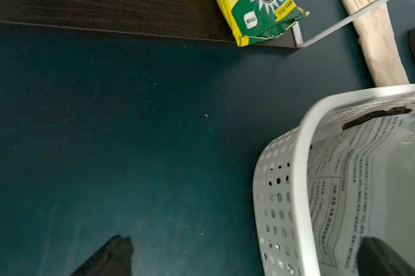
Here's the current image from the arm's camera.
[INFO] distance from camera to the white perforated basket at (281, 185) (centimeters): 18.7
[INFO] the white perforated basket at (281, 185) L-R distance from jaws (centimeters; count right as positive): 2.5
